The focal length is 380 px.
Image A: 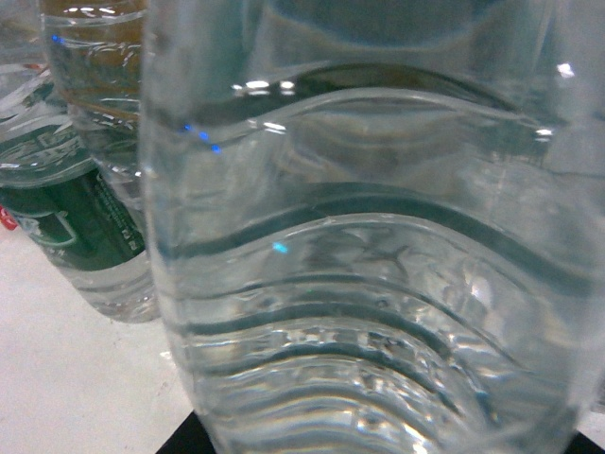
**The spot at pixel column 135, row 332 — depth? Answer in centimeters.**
22.9 centimetres

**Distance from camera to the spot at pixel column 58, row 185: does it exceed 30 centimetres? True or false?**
False

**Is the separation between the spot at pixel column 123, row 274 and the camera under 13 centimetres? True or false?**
False

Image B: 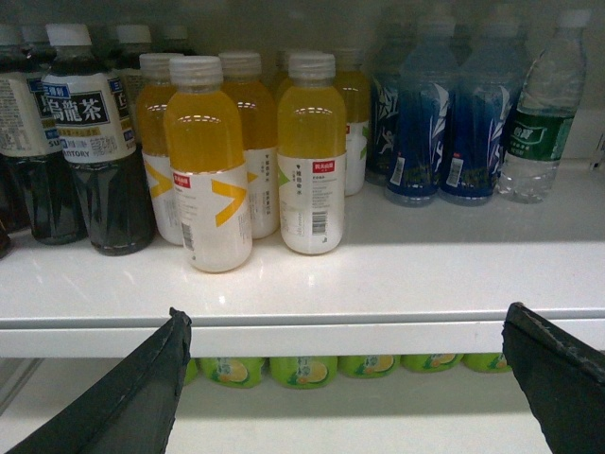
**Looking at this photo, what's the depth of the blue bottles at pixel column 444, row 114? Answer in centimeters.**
43.9 centimetres

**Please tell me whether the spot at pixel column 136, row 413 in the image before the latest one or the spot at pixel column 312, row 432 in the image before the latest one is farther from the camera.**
The spot at pixel column 136, row 413 in the image before the latest one

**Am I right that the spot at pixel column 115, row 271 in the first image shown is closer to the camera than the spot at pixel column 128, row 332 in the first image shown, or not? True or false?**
True

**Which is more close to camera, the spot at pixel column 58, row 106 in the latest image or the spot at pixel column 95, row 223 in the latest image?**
The spot at pixel column 58, row 106 in the latest image

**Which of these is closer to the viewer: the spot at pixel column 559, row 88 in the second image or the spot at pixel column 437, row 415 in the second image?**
The spot at pixel column 559, row 88 in the second image

